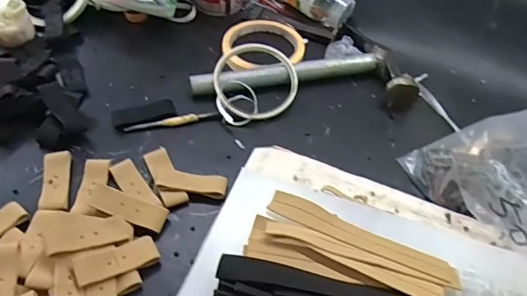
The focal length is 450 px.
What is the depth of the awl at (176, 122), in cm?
44.3
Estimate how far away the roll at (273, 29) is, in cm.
52.1
